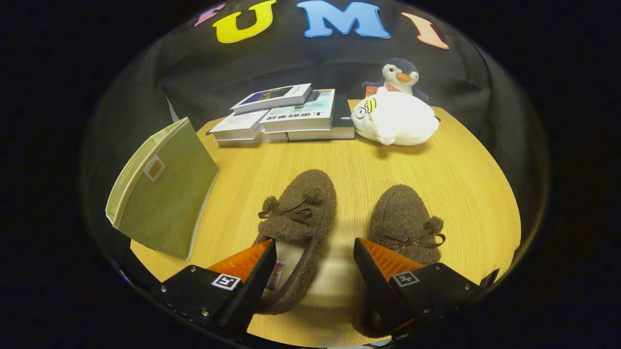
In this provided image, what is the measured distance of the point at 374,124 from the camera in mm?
279

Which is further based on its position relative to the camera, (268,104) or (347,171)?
(268,104)

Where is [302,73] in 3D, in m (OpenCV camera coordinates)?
(-0.050, -0.510, 0.518)

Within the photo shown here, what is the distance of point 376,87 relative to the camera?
13.14 inches

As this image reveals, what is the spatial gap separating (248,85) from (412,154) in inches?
28.70

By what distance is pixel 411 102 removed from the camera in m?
0.247

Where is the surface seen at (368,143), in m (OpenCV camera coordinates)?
(0.118, -0.094, 0.329)

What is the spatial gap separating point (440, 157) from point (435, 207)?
6.01 inches

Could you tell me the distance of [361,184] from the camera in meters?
0.264

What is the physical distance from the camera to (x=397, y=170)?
271mm

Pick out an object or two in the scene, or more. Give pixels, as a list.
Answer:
- olive-green fabric storage box (162, 194)
- round wooden table (465, 174)

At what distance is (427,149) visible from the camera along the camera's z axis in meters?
0.296

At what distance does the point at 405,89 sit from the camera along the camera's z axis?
11.66 inches

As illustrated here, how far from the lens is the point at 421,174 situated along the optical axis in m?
0.256

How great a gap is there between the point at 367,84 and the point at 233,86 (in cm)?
60.7

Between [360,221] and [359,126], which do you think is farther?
[359,126]

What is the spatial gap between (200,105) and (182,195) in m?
0.747

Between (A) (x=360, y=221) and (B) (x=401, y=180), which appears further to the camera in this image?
(B) (x=401, y=180)
